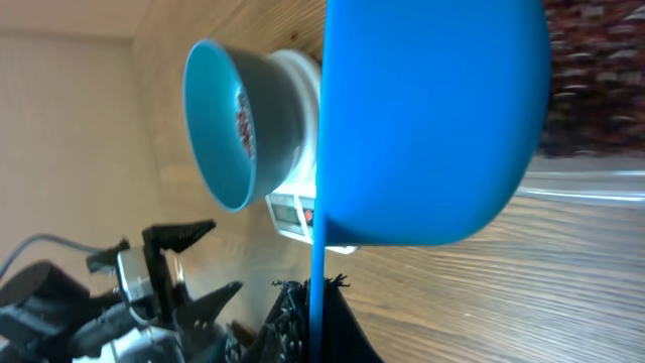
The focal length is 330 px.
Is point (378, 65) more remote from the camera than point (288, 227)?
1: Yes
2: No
2: No
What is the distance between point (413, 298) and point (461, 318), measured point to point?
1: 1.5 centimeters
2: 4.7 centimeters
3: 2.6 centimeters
2: 4.7 centimeters
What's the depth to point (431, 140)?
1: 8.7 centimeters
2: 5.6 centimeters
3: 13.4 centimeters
1: 8.7 centimeters
